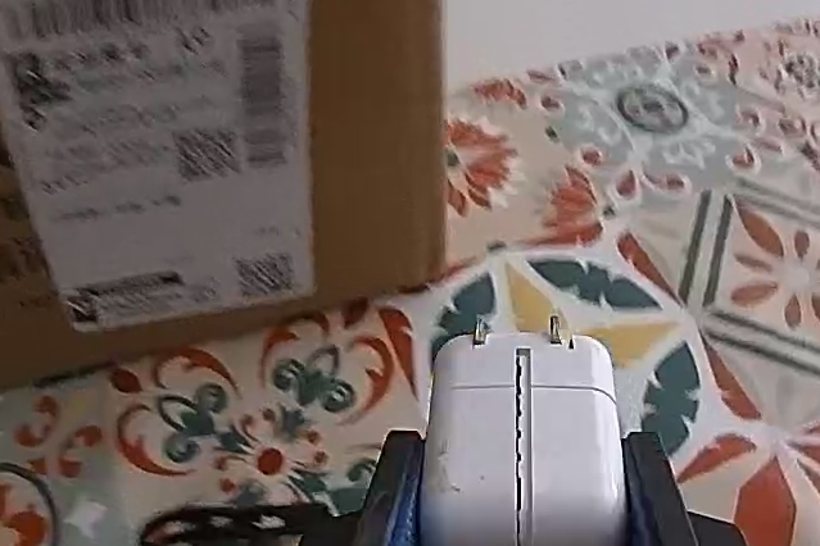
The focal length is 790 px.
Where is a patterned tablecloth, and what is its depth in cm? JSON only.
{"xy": [801, 259], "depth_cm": 27.1}
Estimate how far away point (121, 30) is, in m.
0.147
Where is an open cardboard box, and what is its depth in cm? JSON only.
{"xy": [57, 131], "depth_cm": 15.8}
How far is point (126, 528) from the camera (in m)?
0.191
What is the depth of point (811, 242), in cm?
27.7
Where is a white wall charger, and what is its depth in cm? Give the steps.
Location: (521, 490)
Edge pixels: (423, 490), (627, 496)
Span in pixels = √((627 - 423)² + (496 - 490)²) = 204 px
True span ≈ 2.9 cm
Distance from the camera = focal length · true span / span in pixels = 790 · 2.9 / 204 = 11.2 cm
